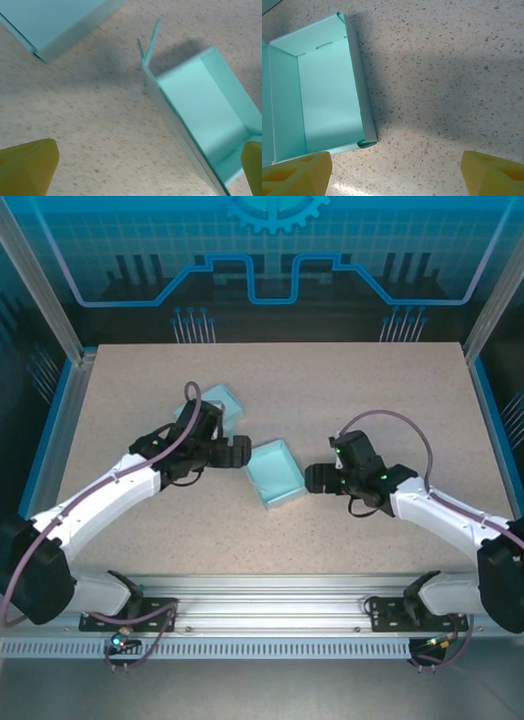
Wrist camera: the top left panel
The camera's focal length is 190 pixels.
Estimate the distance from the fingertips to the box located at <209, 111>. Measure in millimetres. 199 millimetres
